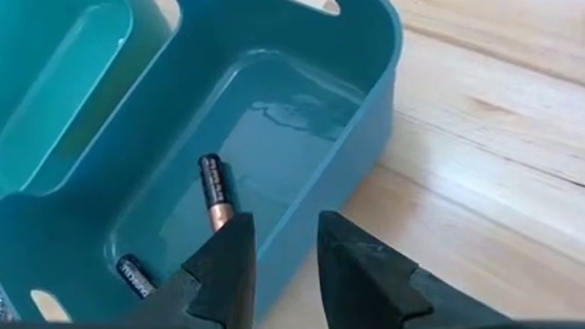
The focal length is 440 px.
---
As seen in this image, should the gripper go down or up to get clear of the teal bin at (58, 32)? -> Down
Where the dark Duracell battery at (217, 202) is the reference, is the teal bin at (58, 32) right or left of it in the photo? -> Left
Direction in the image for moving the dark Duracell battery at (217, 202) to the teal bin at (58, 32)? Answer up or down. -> Up
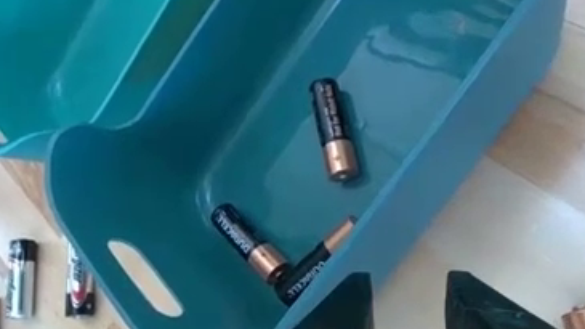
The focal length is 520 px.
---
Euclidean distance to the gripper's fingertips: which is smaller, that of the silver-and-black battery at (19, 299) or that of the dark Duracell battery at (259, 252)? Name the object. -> The dark Duracell battery
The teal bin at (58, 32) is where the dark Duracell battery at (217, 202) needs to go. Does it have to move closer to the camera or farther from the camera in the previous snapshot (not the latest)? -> Farther
